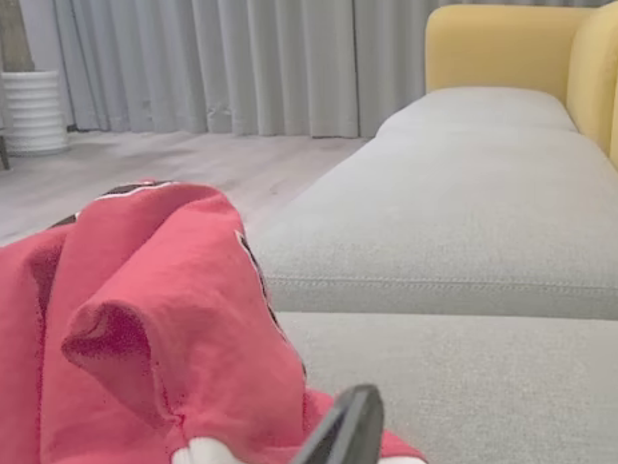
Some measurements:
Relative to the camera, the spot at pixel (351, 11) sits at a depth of 391.7 cm.
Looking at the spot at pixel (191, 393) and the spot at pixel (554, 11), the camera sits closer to the spot at pixel (191, 393).
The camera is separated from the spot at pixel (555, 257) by 70.7 cm.
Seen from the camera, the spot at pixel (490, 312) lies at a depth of 68.6 cm.
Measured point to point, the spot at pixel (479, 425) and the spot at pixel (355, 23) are 380.8 cm apart.
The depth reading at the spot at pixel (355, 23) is 392.7 cm.
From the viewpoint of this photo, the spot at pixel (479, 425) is 32.8 cm away.
